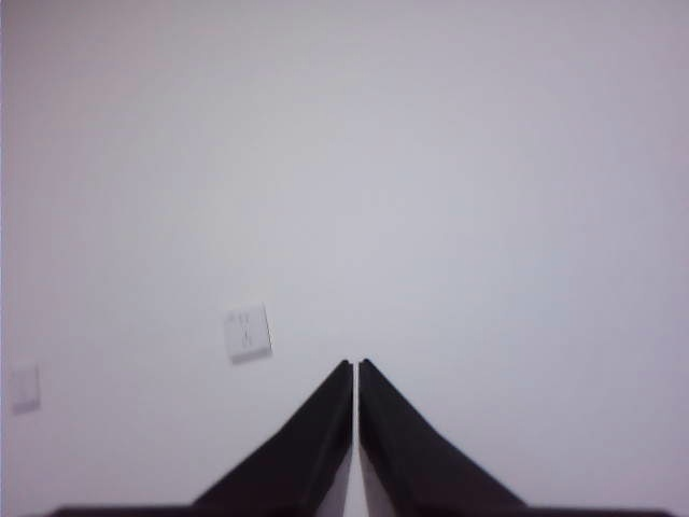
How far does pixel (140, 192) lie from the point of view of this shot?
Roughly 101.2 centimetres from the viewpoint.
Does pixel (626, 352) lie beyond 30 centimetres of the camera? Write 1 for yes and 0 for no.
1
How far away from the viewer does pixel (67, 336) sit?
Close to 103.2 centimetres.
